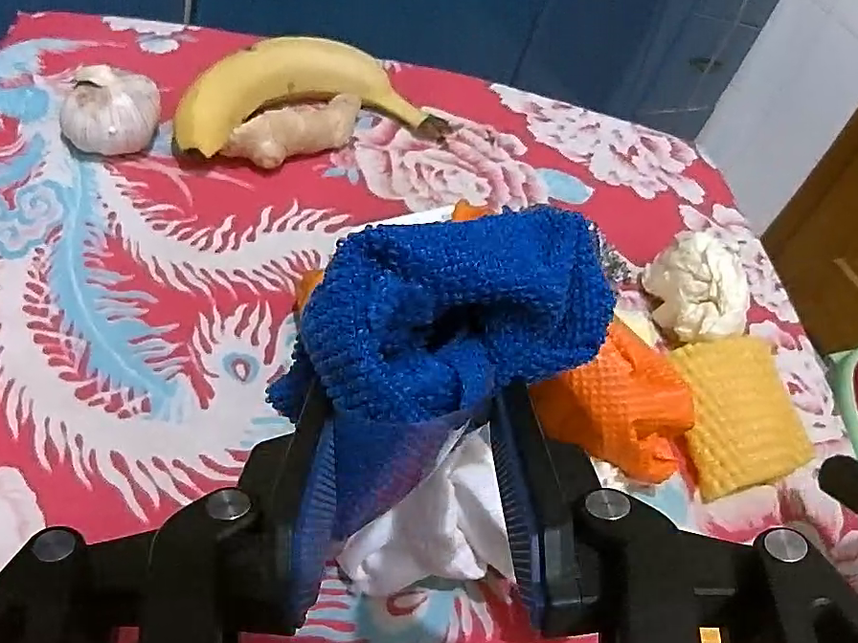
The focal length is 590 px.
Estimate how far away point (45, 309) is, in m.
0.205
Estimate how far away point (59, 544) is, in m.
0.061
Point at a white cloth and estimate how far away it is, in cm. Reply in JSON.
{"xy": [445, 528], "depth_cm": 15.8}
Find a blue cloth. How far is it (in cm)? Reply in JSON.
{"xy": [418, 321], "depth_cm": 10.6}
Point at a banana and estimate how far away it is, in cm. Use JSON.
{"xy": [275, 70], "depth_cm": 32.0}
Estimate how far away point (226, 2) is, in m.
0.503
